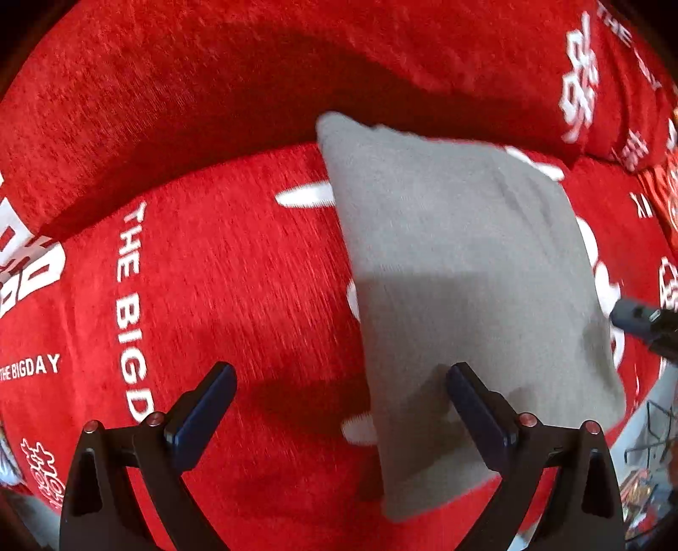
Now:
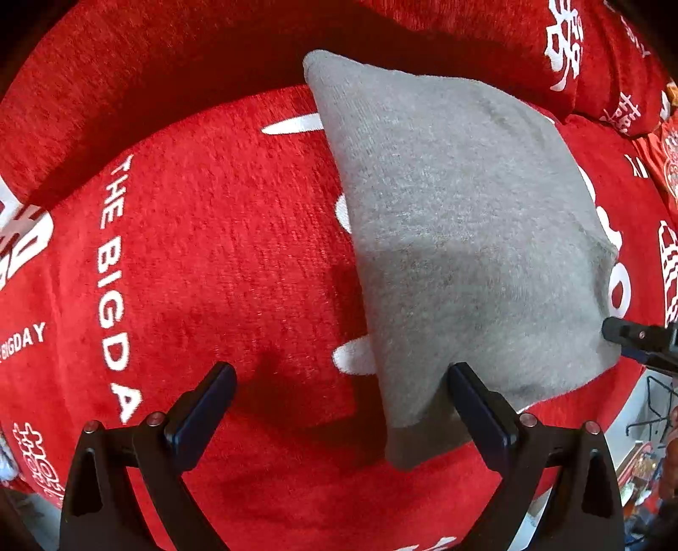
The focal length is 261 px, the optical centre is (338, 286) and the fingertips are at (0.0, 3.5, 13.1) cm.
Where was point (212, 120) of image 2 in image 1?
[226, 178]
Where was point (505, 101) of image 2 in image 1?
[517, 172]
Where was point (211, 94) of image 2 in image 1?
[223, 150]
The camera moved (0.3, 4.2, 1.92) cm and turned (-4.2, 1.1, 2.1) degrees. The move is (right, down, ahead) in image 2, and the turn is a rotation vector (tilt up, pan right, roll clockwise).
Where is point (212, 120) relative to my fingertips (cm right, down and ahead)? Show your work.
Match in image 1: (226, 178)
Lens distortion: too large to triangulate
Depth by eye ≈ 19.1 cm
Right of the camera ≈ -12.0 cm
Down from the camera ≈ -15.9 cm
From the fingertips = (right, down, depth) − fingertips = (-12.0, -15.9, 19.1) − (0.0, 3.5, 13.1) = (-12.0, -19.4, 6.0) cm
Would closing now pinch that exact spot? no
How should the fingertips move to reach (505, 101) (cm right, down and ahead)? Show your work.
Match in image 1: (517, 172)
Lens distortion: too large to triangulate
Depth by eye ≈ 15.6 cm
Right of the camera ≈ 15.4 cm
Down from the camera ≈ -17.0 cm
From the fingertips = (right, down, depth) − fingertips = (15.4, -17.0, 15.6) − (0.0, 3.5, 13.1) = (15.4, -20.5, 2.5) cm
Would closing now pinch that exact spot? no
